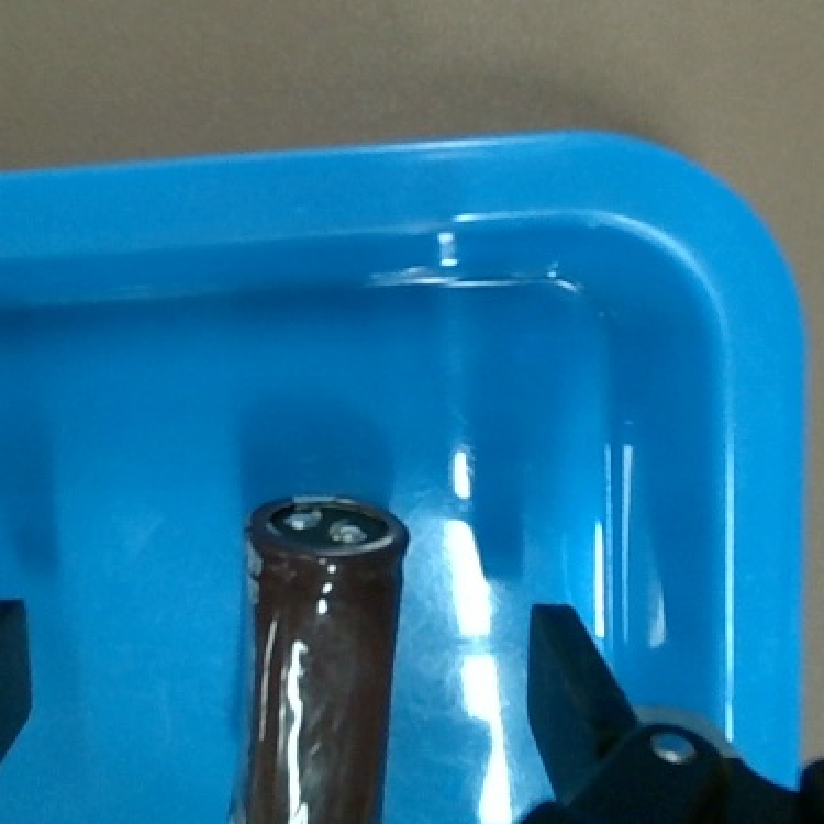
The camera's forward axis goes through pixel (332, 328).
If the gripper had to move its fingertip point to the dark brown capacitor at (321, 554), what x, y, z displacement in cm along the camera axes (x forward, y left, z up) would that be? [-2.5, -0.9, 2.5]
